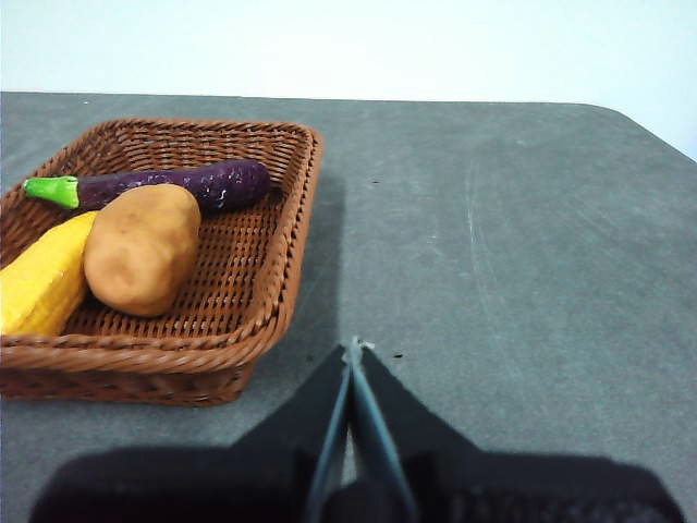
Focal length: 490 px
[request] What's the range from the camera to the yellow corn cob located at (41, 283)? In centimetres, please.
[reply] Approximately 25.4 cm
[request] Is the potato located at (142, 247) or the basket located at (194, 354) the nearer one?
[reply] The basket
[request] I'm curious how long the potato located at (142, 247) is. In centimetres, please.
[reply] Approximately 8.1 cm
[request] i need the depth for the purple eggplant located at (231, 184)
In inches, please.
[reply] Approximately 14.8 in
